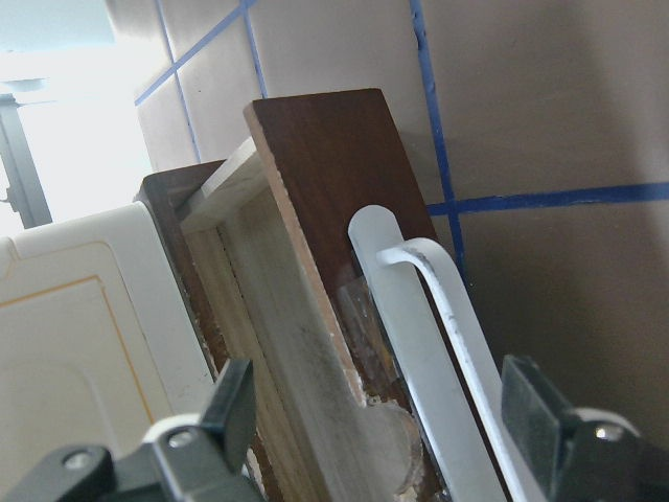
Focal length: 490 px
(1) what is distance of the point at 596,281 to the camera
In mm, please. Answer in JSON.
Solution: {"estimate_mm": 309}
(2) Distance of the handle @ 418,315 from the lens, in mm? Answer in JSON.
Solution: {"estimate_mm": 224}
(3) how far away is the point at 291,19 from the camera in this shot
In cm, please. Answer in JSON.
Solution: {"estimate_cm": 46.7}
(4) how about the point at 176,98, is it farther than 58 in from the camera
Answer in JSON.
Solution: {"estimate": false}
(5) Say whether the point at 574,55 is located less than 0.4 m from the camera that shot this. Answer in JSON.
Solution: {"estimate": true}
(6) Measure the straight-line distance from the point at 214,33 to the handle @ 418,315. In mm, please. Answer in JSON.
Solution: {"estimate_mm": 502}
